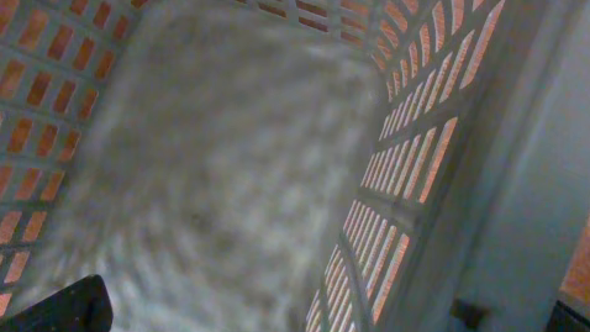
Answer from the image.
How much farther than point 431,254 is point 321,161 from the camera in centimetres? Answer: 24.2 centimetres
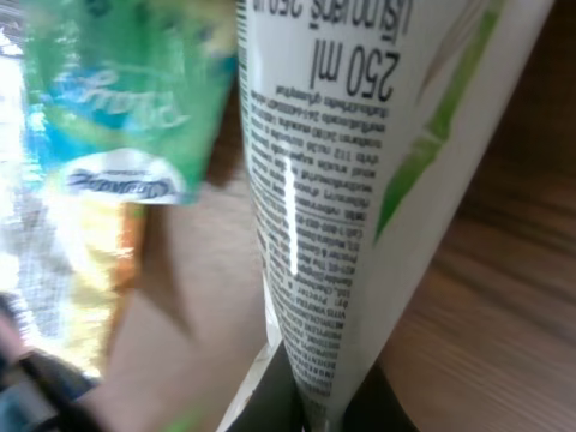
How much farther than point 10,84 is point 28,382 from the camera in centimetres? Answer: 31.5 centimetres
